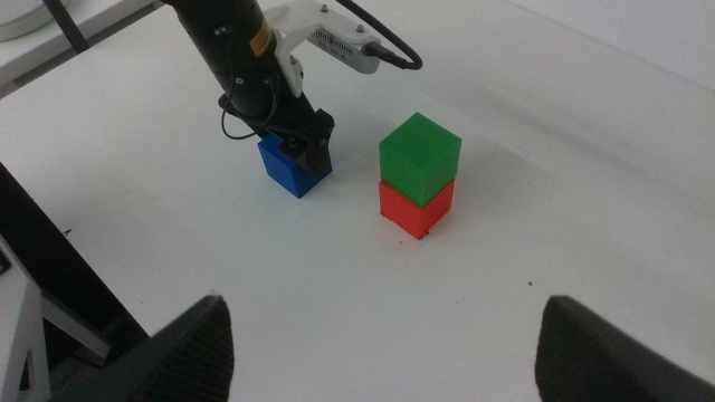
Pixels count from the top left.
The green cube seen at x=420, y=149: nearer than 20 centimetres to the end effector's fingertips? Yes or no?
No
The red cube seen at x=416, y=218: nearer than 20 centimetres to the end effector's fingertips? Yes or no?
No
